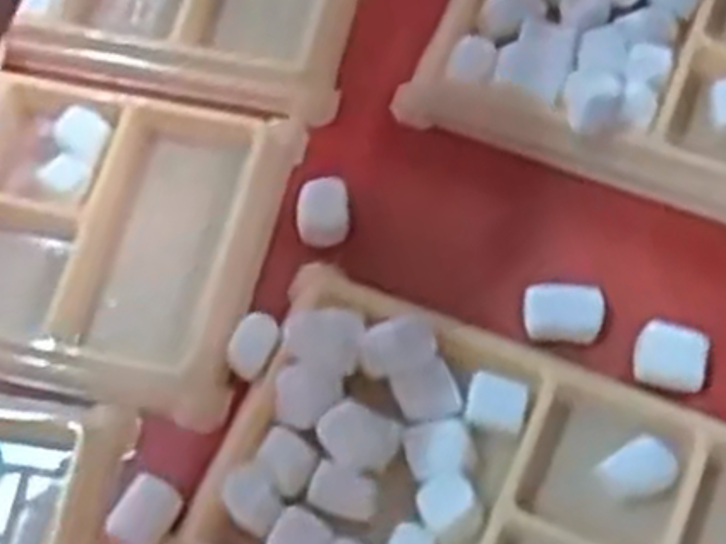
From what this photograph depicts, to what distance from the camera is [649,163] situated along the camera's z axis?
0.980ft

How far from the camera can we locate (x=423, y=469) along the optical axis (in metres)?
0.270

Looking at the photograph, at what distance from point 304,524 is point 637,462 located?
0.231 ft

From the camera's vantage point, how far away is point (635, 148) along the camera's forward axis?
0.299 m

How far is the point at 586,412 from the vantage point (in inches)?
11.12

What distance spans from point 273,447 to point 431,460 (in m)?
0.034

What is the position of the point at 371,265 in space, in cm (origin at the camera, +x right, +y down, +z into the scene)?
(0.2, -0.2, 29.9)

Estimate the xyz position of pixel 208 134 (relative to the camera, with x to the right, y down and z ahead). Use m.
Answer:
(-0.038, -0.034, 0.312)

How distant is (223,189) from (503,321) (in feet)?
0.252

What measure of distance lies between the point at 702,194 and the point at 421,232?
6.6cm

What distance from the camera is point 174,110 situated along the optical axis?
0.312 meters

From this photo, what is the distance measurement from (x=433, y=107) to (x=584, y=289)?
62mm

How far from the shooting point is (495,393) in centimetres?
27.5

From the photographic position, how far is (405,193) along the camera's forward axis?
0.306 meters

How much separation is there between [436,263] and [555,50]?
2.42 inches

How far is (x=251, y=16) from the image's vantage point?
0.354 m

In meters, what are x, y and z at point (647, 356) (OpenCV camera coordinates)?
(0.062, 0.018, 0.281)

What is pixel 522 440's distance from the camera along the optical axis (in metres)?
0.272
